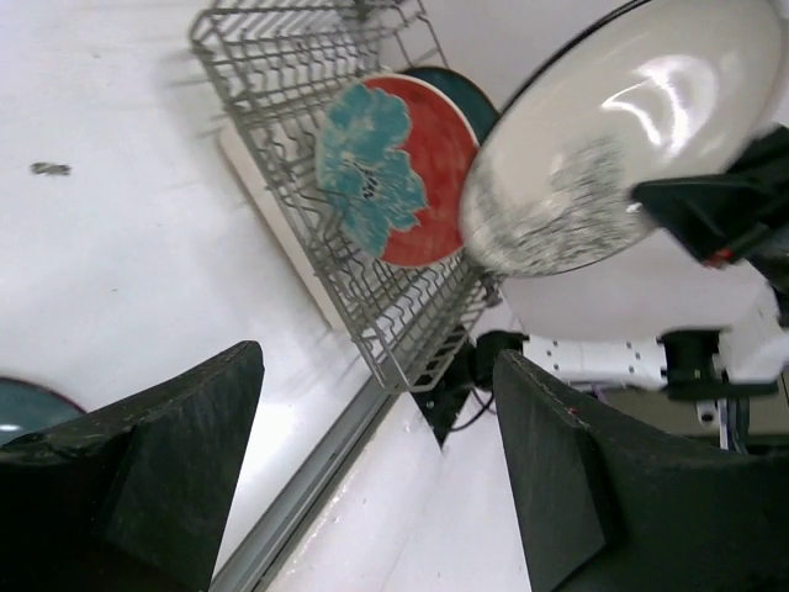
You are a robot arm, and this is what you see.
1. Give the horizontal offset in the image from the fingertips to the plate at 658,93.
18.3cm right, more or less.
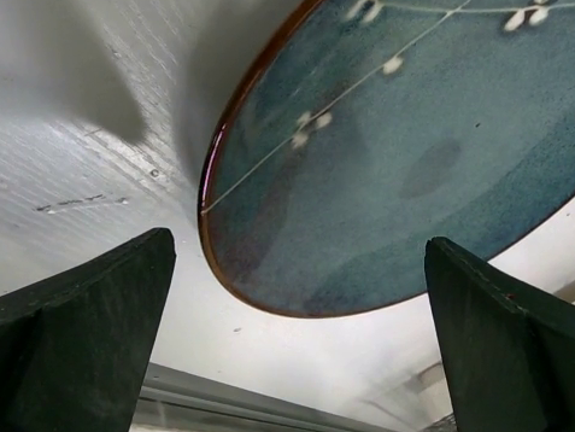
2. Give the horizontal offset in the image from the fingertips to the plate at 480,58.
6.6cm right, more or less.
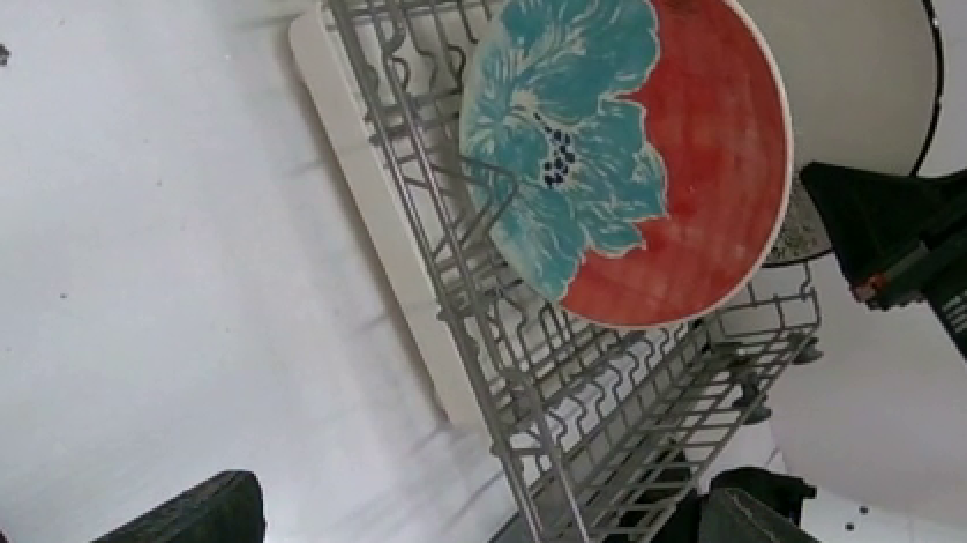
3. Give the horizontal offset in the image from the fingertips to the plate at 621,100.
6.6cm right, more or less.
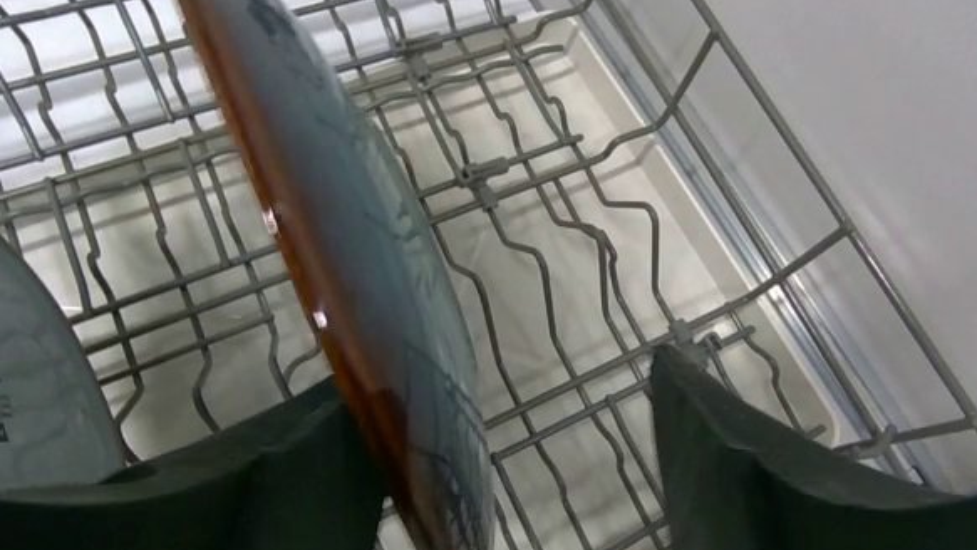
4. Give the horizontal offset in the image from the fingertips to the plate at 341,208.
2.6cm left, more or less.
